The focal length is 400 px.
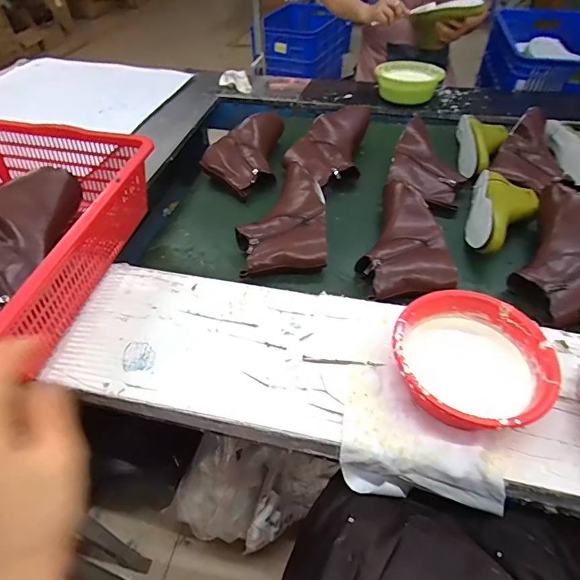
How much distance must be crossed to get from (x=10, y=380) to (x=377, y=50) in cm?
147.3

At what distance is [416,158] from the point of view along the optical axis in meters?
0.906

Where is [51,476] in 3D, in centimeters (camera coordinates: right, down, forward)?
(-14.6, 11.4, 24.6)

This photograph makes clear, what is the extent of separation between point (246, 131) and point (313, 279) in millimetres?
459

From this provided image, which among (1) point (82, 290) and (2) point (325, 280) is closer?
(1) point (82, 290)

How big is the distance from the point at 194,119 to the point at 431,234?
0.754 m

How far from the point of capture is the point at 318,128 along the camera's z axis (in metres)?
0.977

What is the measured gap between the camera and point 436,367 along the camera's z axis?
564 mm

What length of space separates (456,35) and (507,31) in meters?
0.377

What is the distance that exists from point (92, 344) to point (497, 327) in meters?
0.587

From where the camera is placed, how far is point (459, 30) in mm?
1288

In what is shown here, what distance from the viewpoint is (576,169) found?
2.991ft

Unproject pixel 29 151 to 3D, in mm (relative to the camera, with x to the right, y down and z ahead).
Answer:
(-505, -269, 780)

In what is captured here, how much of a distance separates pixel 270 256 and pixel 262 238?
0.046 m

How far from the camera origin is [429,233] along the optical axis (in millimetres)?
738

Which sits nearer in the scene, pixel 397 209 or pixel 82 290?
pixel 82 290

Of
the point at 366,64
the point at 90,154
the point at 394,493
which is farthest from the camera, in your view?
the point at 366,64

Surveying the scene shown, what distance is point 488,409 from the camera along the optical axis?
533mm

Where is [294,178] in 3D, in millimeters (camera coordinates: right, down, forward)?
(9, -235, 850)

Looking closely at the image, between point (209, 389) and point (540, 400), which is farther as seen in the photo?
point (209, 389)

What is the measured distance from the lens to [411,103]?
3.935 ft

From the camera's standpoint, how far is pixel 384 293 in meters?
0.675

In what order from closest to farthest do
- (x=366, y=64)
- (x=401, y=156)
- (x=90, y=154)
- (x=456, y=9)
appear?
(x=90, y=154) < (x=401, y=156) < (x=456, y=9) < (x=366, y=64)
